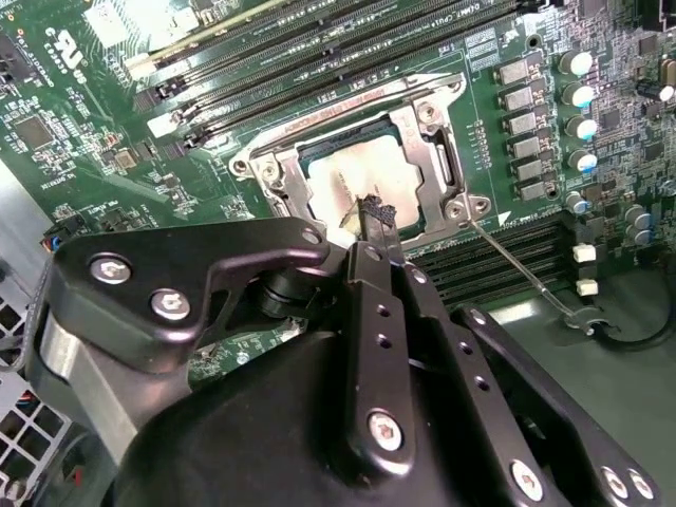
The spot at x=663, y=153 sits 179 millimeters from the camera.
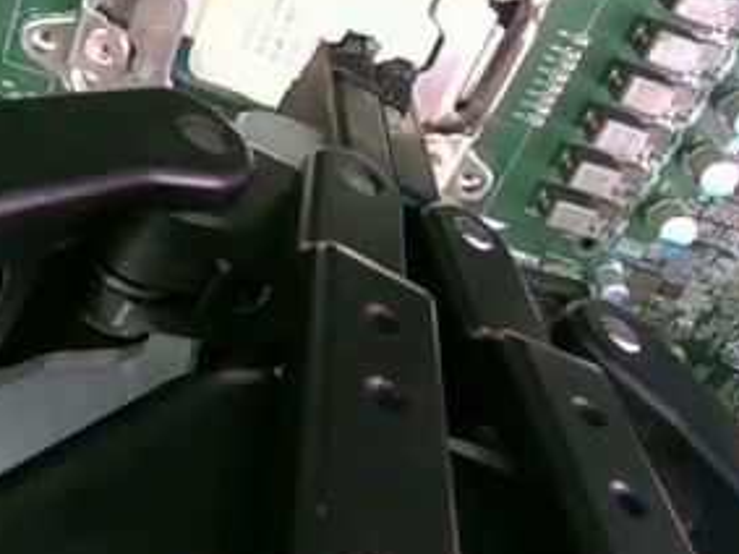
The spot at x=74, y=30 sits 197 millimeters from the camera.
